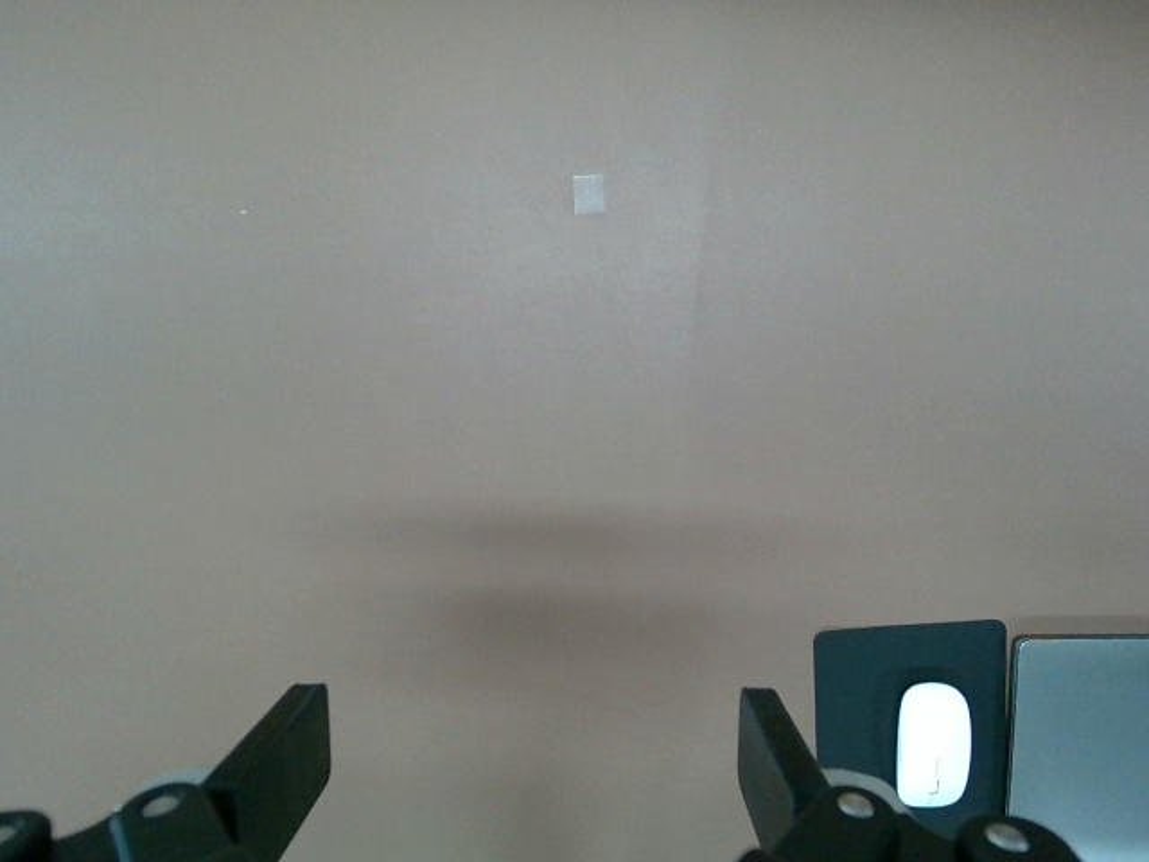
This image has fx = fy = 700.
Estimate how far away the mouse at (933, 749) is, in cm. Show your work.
Actual span ≈ 10.8 cm
Edges: (933, 683), (933, 807)
Span in pixels = 807 - 683 = 124 px
Distance = focal length · actual span / span in pixels = 700 · 10.8 / 124 = 61.0 cm
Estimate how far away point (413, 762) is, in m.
0.61
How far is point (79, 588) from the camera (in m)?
0.60
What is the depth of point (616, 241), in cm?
55.3
